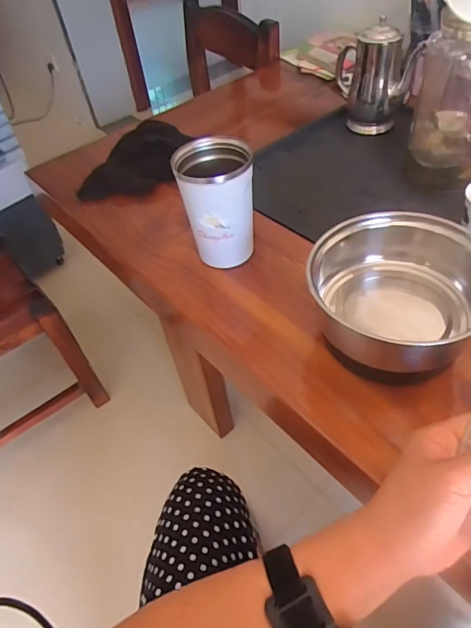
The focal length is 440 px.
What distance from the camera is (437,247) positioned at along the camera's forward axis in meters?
0.38

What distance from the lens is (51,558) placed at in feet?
3.50

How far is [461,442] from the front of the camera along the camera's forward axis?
300 mm

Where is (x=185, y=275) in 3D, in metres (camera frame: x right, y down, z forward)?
(-0.058, -0.045, 0.511)

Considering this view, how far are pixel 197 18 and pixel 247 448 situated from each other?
1077mm

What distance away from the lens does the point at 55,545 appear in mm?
1073

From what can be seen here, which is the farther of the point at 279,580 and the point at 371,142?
the point at 371,142

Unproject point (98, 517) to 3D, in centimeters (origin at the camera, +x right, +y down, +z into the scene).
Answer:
(-35.3, 52.4, 113.0)

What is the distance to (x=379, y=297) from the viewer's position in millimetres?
424

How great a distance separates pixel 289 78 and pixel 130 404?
888 mm

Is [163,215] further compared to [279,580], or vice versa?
[163,215]

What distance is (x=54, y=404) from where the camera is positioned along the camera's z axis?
3.525ft

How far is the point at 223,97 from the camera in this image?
4.099ft

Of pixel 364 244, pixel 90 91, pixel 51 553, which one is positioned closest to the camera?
pixel 364 244

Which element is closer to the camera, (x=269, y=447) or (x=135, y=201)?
(x=135, y=201)

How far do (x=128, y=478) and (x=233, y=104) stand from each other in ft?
3.55

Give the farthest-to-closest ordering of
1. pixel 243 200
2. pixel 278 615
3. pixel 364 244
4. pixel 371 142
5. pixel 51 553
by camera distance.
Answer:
1. pixel 51 553
2. pixel 371 142
3. pixel 243 200
4. pixel 364 244
5. pixel 278 615

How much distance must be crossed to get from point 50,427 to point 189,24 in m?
1.07

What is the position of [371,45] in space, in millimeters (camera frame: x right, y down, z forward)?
(197, -388, 634)

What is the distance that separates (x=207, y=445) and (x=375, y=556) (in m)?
1.00

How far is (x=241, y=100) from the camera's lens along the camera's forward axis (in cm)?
126.6

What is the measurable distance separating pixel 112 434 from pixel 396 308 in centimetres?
94.7

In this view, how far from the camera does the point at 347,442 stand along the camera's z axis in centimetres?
36.4
